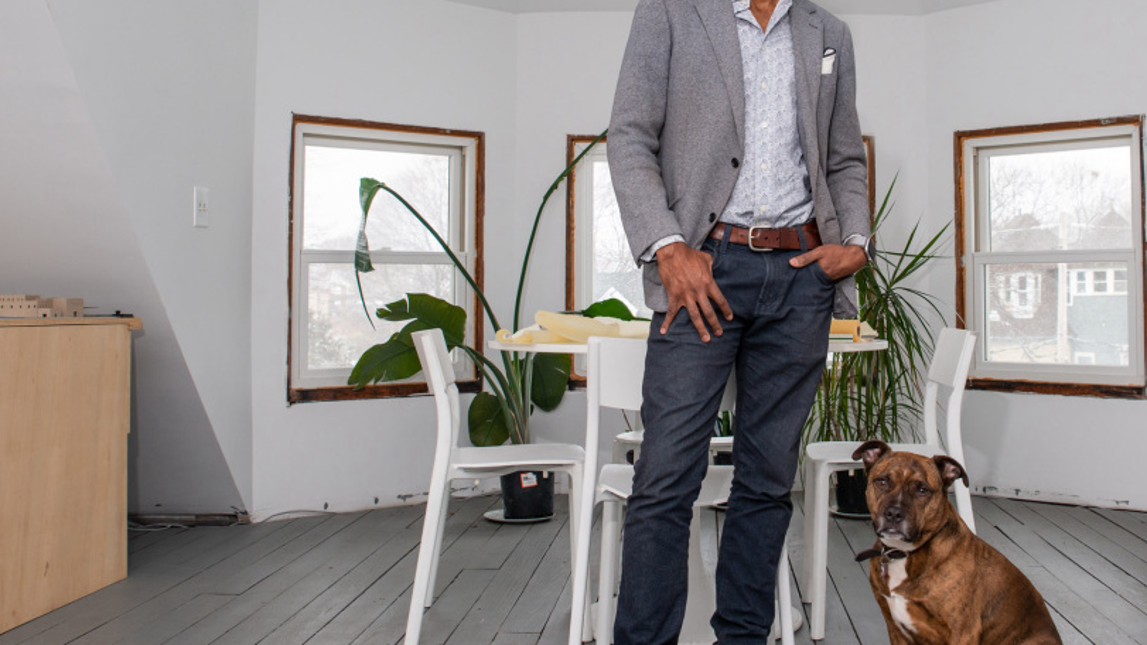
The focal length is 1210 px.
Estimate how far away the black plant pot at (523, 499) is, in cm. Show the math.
Opposite edges: (502, 496), (554, 496)
Real span ≈ 19.5 cm
Span in the image = 554 - 502 = 52 px
Depth = focal length * real span / span in the image = 1210 * 19.5 / 52 = 453.8 cm
